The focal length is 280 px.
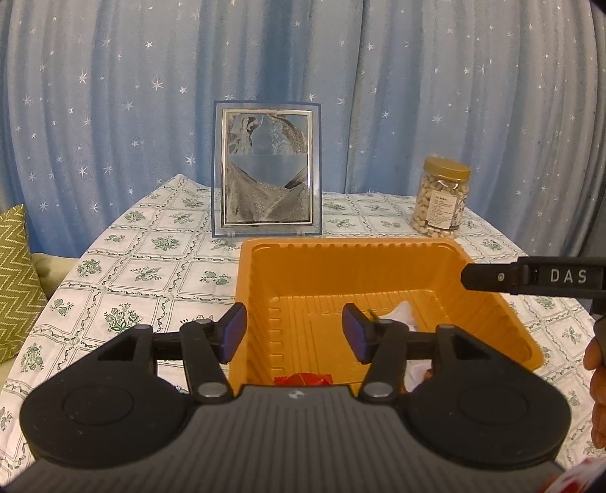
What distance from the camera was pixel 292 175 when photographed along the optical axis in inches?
17.22

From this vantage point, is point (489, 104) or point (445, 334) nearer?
point (445, 334)

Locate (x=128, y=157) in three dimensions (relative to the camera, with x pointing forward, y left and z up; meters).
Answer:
(0.644, 0.449, 0.221)

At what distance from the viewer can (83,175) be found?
2.046 feet

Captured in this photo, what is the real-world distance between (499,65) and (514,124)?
0.21 meters

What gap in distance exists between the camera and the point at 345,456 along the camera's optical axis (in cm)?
4.1

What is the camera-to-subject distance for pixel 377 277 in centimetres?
33.4

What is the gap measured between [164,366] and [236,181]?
0.29 metres

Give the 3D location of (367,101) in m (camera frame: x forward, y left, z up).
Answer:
(0.611, -0.174, 0.333)

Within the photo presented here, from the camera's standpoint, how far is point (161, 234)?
1.442 feet

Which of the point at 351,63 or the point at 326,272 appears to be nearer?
the point at 326,272

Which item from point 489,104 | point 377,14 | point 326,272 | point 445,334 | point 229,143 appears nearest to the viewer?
point 445,334

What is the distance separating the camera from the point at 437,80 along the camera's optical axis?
59.3 centimetres

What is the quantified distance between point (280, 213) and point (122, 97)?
1.795 feet

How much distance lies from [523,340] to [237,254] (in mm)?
375

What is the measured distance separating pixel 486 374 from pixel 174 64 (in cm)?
74.7

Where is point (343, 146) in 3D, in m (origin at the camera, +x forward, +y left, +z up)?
(0.651, -0.115, 0.225)

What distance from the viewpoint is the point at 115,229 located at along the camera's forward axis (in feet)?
1.45

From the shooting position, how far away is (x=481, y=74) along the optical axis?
2.043ft

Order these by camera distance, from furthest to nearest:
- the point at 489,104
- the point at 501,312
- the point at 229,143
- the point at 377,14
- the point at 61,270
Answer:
1. the point at 489,104
2. the point at 61,270
3. the point at 377,14
4. the point at 229,143
5. the point at 501,312

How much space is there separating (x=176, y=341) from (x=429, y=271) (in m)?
0.33

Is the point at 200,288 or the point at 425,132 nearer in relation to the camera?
the point at 200,288

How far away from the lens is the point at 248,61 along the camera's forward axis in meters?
0.56
